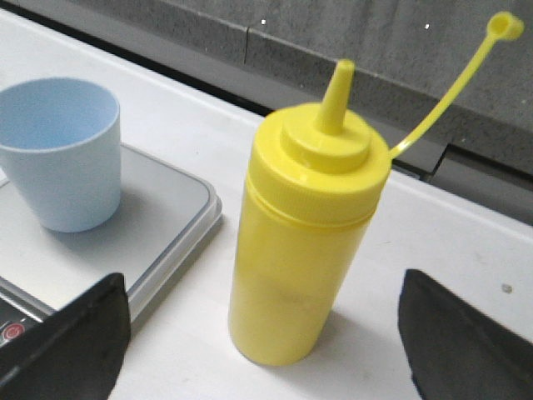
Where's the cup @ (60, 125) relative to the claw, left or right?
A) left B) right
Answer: A
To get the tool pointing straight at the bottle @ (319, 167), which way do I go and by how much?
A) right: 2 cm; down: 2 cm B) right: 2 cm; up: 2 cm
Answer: B
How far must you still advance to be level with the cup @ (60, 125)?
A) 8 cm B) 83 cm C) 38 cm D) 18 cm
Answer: D
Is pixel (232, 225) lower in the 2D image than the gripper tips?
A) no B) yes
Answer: A
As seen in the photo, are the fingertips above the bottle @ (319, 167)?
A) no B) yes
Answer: A
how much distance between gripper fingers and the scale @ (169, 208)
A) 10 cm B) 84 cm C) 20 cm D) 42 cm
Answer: C
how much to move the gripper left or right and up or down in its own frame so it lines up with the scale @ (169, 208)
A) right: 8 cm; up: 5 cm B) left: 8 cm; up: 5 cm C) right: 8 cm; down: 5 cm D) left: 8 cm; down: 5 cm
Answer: D
